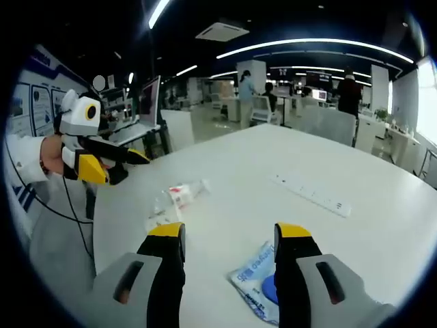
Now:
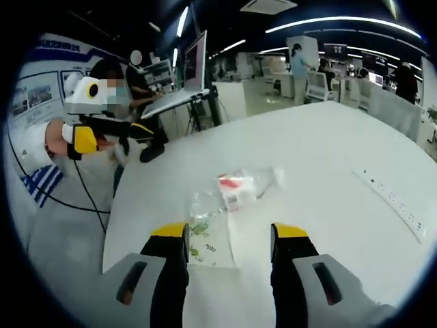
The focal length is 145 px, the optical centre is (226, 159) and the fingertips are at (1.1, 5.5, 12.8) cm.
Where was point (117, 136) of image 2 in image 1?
[113, 160]
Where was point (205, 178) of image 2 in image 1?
[162, 192]
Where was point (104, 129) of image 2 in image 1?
[100, 152]
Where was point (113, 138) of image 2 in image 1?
[109, 161]
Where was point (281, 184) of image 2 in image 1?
[211, 193]
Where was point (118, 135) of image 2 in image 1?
[114, 159]
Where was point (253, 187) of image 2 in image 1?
[193, 198]
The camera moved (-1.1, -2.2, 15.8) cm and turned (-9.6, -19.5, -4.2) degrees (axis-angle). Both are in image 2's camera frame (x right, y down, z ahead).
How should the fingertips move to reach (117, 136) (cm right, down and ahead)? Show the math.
Same point in image 1: (113, 160)
Lens distortion: too large to triangulate
Depth ≈ 20.1 cm
Right of the camera ≈ -19.2 cm
Down from the camera ≈ -4.0 cm
From the fingertips = (right, down, depth) - fingertips = (-19.2, -4.0, 20.1) - (1.1, 5.5, 12.8) = (-20.3, -9.5, 7.3) cm
Between the fingers? no
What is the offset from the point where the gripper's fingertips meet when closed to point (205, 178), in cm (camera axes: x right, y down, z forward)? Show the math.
Same point in image 1: (162, 192)
Lens distortion: too large to triangulate
Depth ≈ 32.2 cm
Right of the camera ≈ -4.8 cm
Down from the camera ≈ 4.4 cm
From the fingertips = (right, down, depth) - fingertips = (-4.8, 4.4, 32.2) - (1.1, 5.5, 12.8) = (-5.9, -1.1, 19.4) cm
Between the fingers? no
